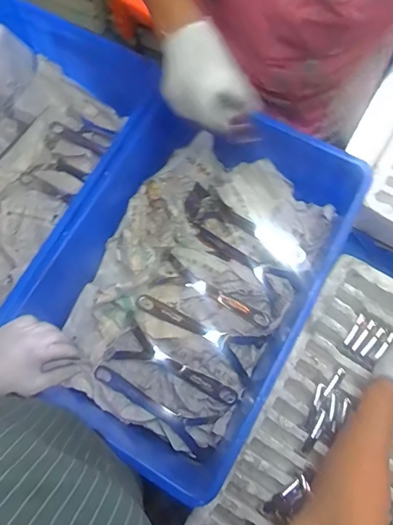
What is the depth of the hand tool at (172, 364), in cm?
66.0
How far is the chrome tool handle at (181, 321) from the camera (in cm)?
66.6
